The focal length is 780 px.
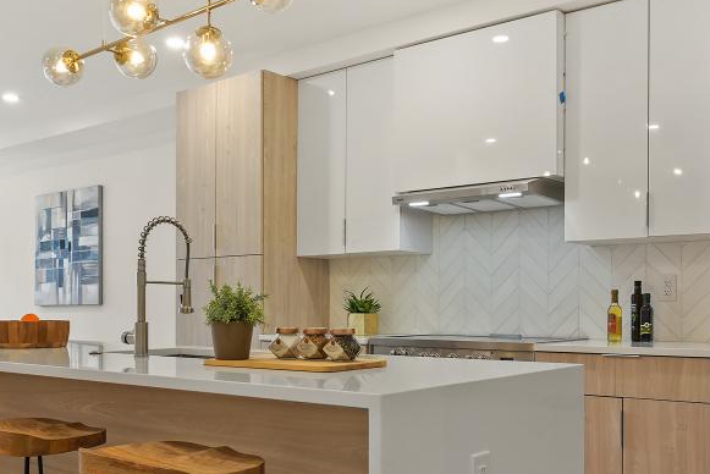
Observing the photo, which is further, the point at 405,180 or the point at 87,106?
the point at 87,106

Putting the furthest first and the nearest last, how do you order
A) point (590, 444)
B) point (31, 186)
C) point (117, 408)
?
point (31, 186)
point (590, 444)
point (117, 408)

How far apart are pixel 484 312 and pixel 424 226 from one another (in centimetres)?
62

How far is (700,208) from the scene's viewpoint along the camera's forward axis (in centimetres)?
356

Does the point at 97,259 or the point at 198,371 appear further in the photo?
the point at 97,259

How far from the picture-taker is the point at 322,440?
1904mm

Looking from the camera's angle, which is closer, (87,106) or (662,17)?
(662,17)

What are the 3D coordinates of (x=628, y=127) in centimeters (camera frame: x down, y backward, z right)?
(-50, -378, 127)

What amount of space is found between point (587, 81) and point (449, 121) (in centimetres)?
70

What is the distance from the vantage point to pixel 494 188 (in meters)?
3.96

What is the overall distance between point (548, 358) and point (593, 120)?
118 cm

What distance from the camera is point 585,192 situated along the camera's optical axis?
3.86 m

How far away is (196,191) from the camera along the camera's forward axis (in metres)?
5.15

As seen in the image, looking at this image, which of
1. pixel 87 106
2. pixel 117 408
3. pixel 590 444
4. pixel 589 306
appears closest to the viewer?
pixel 117 408

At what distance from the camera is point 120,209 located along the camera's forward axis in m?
6.90

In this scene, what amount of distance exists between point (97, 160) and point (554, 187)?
463 cm

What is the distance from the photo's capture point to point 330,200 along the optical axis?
4778mm

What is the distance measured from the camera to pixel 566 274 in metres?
4.14

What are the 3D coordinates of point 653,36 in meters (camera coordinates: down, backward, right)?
(-0.91, -3.75, 1.36)

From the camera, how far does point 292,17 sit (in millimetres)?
4457

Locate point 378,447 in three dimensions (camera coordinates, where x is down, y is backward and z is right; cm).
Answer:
(40, -147, 4)

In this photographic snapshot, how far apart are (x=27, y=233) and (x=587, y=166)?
19.3 ft

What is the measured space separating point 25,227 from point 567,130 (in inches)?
230
